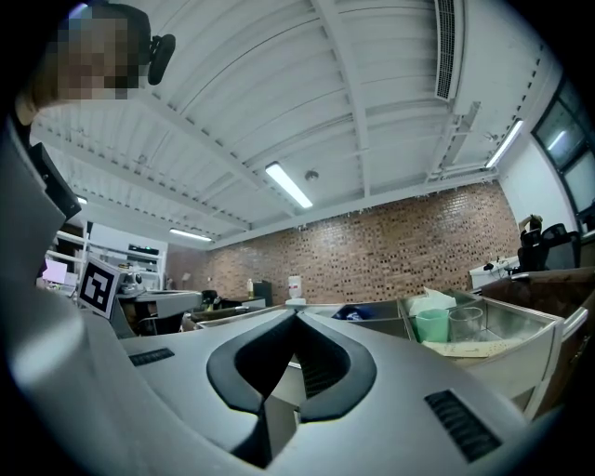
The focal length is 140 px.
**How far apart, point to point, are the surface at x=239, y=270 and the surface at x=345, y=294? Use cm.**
377.6 cm

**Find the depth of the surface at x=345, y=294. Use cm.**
317.0 cm

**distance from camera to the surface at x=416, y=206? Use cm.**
278.3 cm

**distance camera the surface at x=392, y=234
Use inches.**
116.3 in

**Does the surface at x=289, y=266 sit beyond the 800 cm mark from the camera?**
no

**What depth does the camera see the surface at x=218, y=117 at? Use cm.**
153.1 cm

